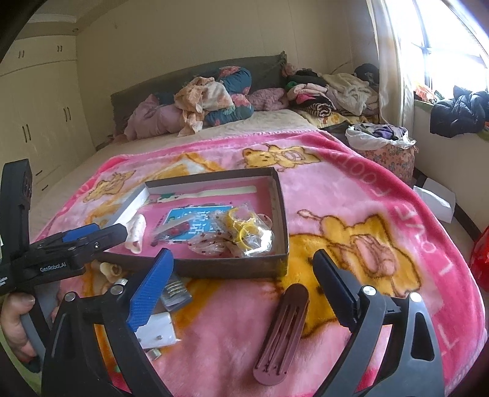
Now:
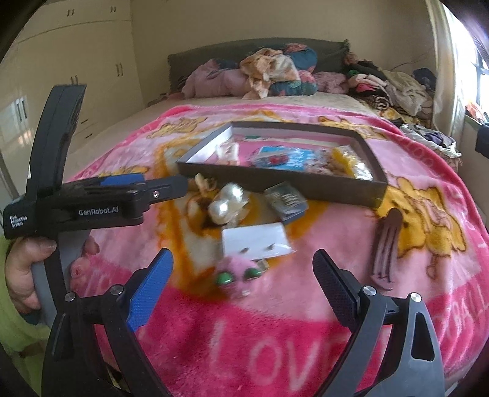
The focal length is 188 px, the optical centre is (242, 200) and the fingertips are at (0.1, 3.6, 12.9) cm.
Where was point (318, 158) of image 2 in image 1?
[212, 228]
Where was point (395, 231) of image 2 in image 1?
[296, 310]
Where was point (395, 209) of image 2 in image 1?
[296, 285]
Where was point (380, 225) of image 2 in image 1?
[279, 304]
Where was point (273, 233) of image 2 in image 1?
[161, 323]
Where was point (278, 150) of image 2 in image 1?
[183, 214]
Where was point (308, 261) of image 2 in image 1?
[194, 350]
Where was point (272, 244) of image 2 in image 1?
[160, 335]
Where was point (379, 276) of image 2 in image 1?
[265, 369]
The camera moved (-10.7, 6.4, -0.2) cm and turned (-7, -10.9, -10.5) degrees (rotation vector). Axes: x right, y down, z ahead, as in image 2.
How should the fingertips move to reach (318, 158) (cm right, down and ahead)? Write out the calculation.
Same point in image 1: (212, 228)
Lens distortion: too large to triangulate
Depth ≈ 25.7 cm
Right of the camera ≈ 11.2 cm
Down from the camera ≈ -6.2 cm
From the fingertips = (right, down, depth) − fingertips = (11.2, -6.2, 25.7) − (0.1, 3.6, 12.9) = (11.1, -9.8, 12.8) cm
Would the fingertips close on that exact spot? no
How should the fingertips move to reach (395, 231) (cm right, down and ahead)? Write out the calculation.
Same point in image 1: (296, 310)
Lens distortion: too large to triangulate
Depth ≈ 15.6 cm
Right of the camera ≈ 17.0 cm
Down from the camera ≈ 3.4 cm
From the fingertips = (right, down, depth) − fingertips = (17.0, 3.4, 15.6) − (0.1, 3.6, 12.9) = (16.9, -0.2, 2.7) cm
Would the fingertips close on that exact spot? no
